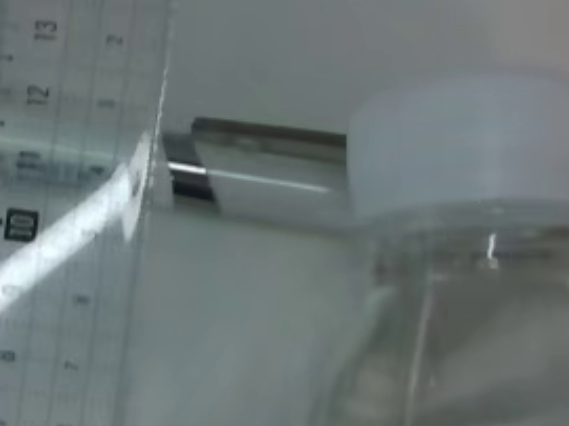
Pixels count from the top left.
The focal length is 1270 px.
Q: How much distance separates the camera from the spot at [376, 43]?
A: In this image, the depth of the spot at [376, 43] is roughly 20.5 cm.
Q: In this picture, how far from the camera is the spot at [26, 246]?
A: Looking through the camera, the spot at [26, 246] is about 19.5 cm away.
Q: Find the distance between the spot at [22, 240] and the spot at [248, 250].
A: The spot at [248, 250] lies at a distance from the spot at [22, 240] of about 3.5 cm.
